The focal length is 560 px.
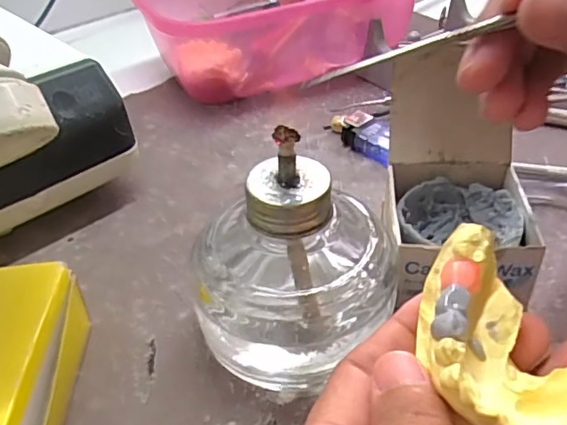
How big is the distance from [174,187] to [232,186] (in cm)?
3.1

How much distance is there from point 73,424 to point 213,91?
0.222 m

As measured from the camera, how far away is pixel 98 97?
26.3cm

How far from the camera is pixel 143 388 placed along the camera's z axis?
0.207 meters

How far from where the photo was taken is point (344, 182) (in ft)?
0.974

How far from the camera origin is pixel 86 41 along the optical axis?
0.494m

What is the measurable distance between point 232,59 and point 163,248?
14.7 cm

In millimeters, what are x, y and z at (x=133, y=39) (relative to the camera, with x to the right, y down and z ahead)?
(-128, -149, 480)

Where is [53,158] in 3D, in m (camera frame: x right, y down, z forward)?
(-0.104, -0.025, 0.256)

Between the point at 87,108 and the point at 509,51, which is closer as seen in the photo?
the point at 509,51

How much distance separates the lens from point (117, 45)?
484mm

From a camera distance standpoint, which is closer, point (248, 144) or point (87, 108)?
point (87, 108)

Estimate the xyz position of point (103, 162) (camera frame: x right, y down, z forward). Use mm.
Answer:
(-86, -24, 272)

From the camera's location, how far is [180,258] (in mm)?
258

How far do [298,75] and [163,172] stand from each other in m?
0.128

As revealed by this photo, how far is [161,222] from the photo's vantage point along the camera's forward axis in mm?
277

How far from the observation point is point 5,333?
18.8cm

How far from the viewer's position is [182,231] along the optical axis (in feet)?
0.892

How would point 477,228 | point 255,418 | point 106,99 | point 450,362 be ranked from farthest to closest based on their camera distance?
point 106,99 > point 255,418 > point 477,228 > point 450,362

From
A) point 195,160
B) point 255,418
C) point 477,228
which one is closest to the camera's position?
point 477,228

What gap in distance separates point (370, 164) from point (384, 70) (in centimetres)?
10.4

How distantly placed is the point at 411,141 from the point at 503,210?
0.048 meters

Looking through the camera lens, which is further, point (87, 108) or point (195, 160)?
point (195, 160)
